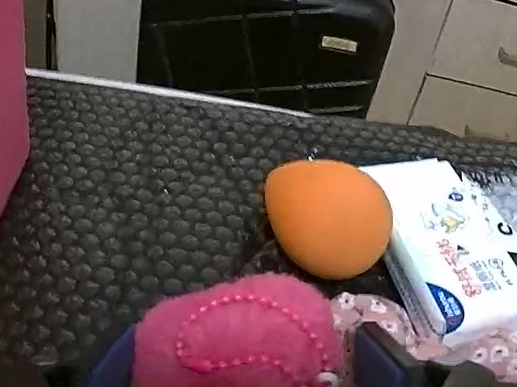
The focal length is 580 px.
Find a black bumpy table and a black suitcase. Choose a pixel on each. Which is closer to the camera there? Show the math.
Black bumpy table: pixel (139, 200), depth ≈ 22.2 cm
Black suitcase: pixel (263, 22), depth ≈ 74.2 cm
Depths: 22.2 < 74.2
Answer: black bumpy table
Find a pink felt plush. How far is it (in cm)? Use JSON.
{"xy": [232, 371], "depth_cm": 12.7}
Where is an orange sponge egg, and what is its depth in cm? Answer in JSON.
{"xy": [325, 216], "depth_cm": 19.1}
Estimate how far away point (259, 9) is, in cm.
73.2
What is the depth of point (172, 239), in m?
0.21
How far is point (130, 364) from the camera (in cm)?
13.1
